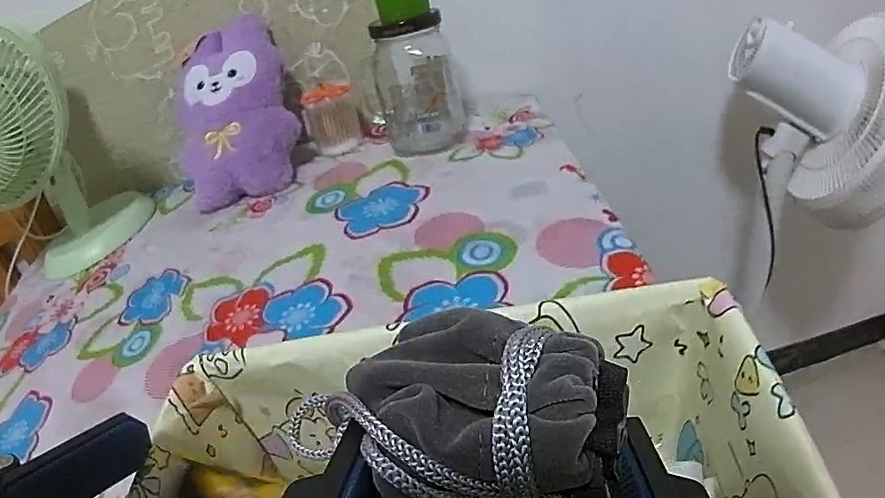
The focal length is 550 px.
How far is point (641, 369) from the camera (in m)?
0.184
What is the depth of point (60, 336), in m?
0.391
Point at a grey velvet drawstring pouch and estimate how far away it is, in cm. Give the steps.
Location: (487, 415)
Opposite edges: (367, 460), (624, 375)
Apparent span = √((624 - 367)² + (460 - 375)²) = 271 px
Actual span ≈ 5.4 cm
Distance from the camera = focal length · actual span / apparent span = 550 · 5.4 / 271 = 11.0 cm
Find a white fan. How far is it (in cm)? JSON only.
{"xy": [865, 108], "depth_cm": 48.3}
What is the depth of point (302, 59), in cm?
58.7
